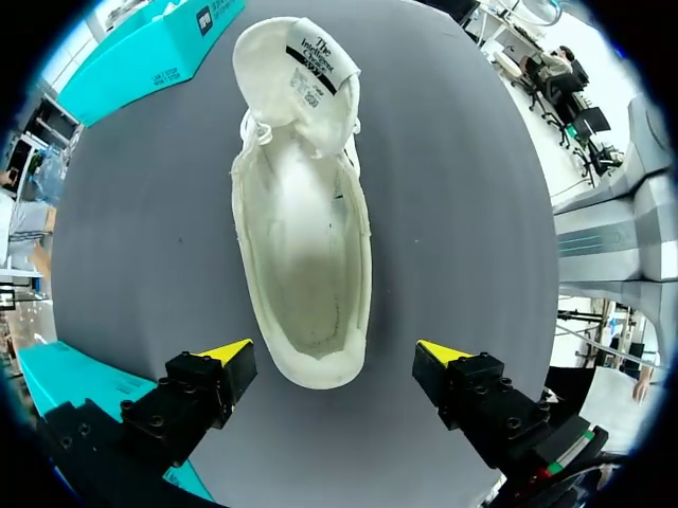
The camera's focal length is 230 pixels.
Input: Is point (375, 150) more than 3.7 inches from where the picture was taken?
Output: Yep
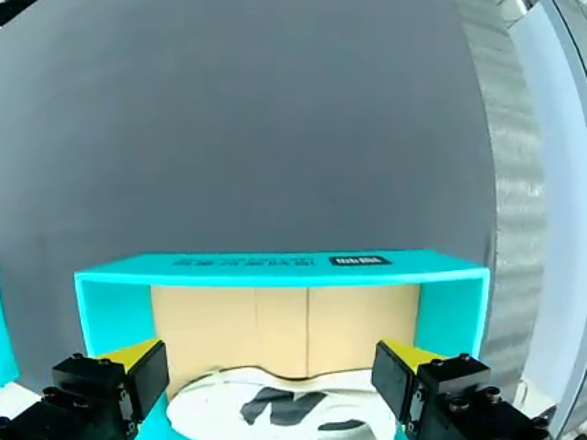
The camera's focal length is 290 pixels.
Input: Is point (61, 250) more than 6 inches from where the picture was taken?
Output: Yep
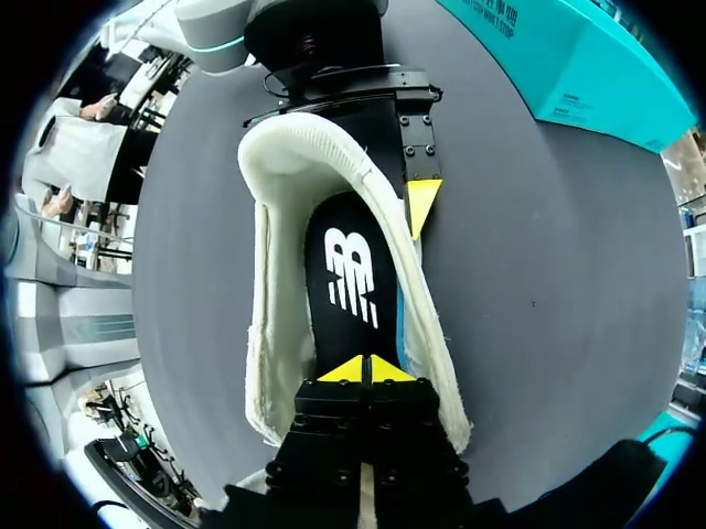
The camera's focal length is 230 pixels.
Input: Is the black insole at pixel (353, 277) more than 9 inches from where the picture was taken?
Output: Nope
